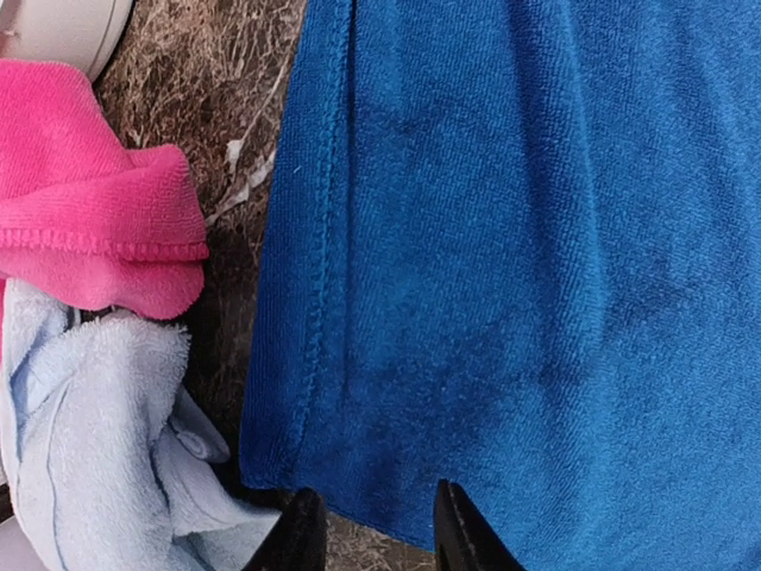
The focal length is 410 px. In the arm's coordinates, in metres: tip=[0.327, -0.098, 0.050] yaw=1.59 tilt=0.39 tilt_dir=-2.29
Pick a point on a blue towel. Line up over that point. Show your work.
Blue towel: pixel (511, 284)
Spot straight below the gripper: (412, 434)
Error right in the picture ≈ 0.029 m
Error up in the picture ≈ 0.050 m
Picture right, in the arm's axes = (cos(yaw), sin(yaw)) = (cos(1.59), sin(1.59)) = (-0.019, 1.000)
Picture up, in the arm's axes = (-sin(yaw), cos(yaw)) = (-1.000, -0.019)
Move = error right × picture right + error up × picture up = 0.029 × (-0.019, 1.000) + 0.050 × (-1.000, -0.019) = (-0.051, 0.028) m
Goal = tip + move = (0.327, -0.098) + (-0.051, 0.028) = (0.276, -0.070) m
Length of the move = √((-0.051)² + 0.028²) = 0.058 m
Lined up before the move (within 0.02 m)? 0.058 ≥ 0.02, so no
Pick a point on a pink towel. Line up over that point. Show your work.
Pink towel: pixel (101, 220)
Spot straight below the gripper: (412, 434)
Error right in the picture ≈ -0.073 m
Error up in the picture ≈ 0.072 m
Picture right, in the arm's axes = (cos(yaw), sin(yaw)) = (cos(1.59), sin(1.59)) = (-0.019, 1.000)
Picture up, in the arm's axes = (-sin(yaw), cos(yaw)) = (-1.000, -0.019)
Move = error right × picture right + error up × picture up = -0.073 × (-0.019, 1.000) + 0.072 × (-1.000, -0.019) = (-0.071, -0.074) m
Goal = tip + move = (0.327, -0.098) + (-0.071, -0.074) = (0.256, -0.172) m
Length of the move = √((-0.071)² + (-0.074)²) = 0.103 m
Lined up before the move (within 0.02 m)? 0.103 ≥ 0.02, so no
